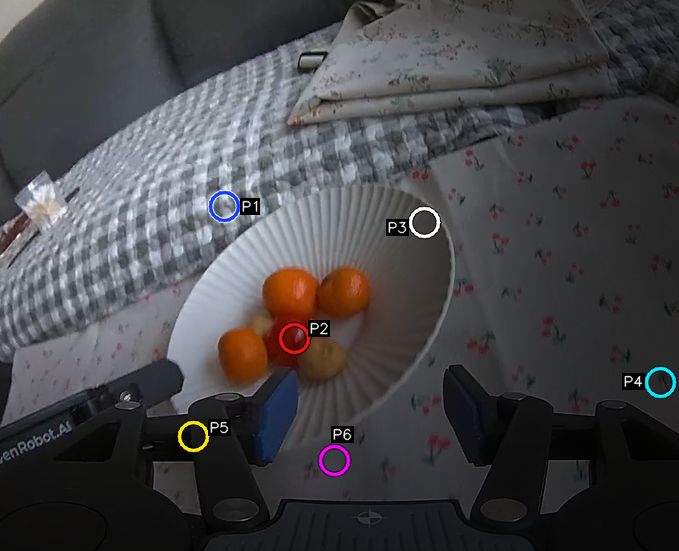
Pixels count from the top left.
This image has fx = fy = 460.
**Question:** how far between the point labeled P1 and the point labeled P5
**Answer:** The direct distance between the point labeled P1 and the point labeled P5 works out to 37.1 cm.

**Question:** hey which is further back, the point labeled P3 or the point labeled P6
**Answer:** Seen from the camera, of the point labeled P3 and the point labeled P6 the further one is the point labeled P3.

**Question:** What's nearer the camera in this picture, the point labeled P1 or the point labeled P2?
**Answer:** Weighing the point labeled P1 against the point labeled P2 for camera distance, the nearer is the point labeled P2.

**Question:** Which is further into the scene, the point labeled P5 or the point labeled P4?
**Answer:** Comparing how far the point labeled P5 and the point labeled P4 are from the camera, the farther is the point labeled P4.

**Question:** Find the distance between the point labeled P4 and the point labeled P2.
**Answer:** Between the point labeled P4 and the point labeled P2, the distance is 21.3 cm.

